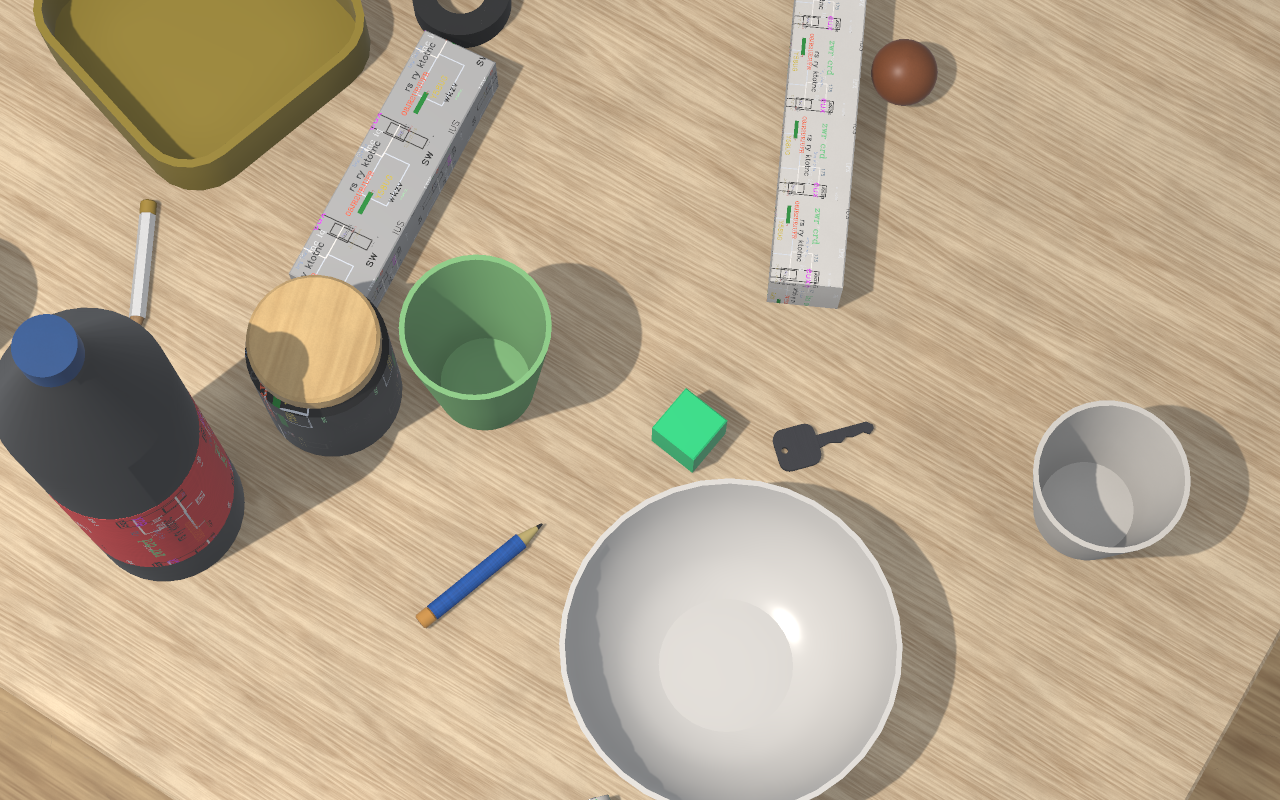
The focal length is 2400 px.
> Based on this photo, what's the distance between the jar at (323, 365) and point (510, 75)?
Around 0.26 m.
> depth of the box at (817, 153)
Its depth is about 1.40 m.
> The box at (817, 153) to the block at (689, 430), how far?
About 0.18 m apart.
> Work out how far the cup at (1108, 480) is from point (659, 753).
Best guess: 0.31 m.
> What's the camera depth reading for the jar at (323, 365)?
It's roughly 1.29 m from the lens.
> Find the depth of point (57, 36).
I'd say 1.46 m.
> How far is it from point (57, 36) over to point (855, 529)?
Around 0.57 m.
